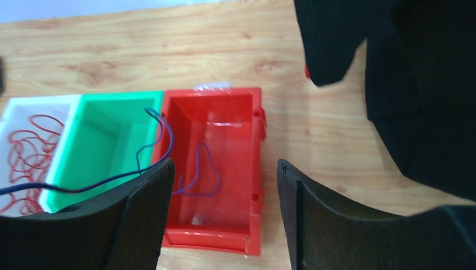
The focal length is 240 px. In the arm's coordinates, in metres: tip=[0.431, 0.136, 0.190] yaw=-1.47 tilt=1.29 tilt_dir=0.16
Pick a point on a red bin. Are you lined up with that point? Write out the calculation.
Red bin: pixel (198, 168)
Spot straight below the gripper: (248, 193)
Offset right in the image ≈ -0.078 m
Offset up in the image ≈ 0.049 m
Image right, in the arm's axes = (cos(yaw), sin(yaw)) = (cos(-1.47), sin(-1.47)) = (0.101, -0.995)
Image up, in the arm's axes = (-sin(yaw), cos(yaw)) = (0.995, 0.101)
Move = offset right × image right + offset up × image up = -0.078 × (0.101, -0.995) + 0.049 × (0.995, 0.101) = (0.041, 0.083) m
New position = tip + move = (0.431, 0.136) + (0.041, 0.083) = (0.472, 0.219) m
Distance to move = √(0.041² + 0.083²) = 0.093 m
Lined up (within 0.02 m)? 0.093 ≥ 0.02, so no
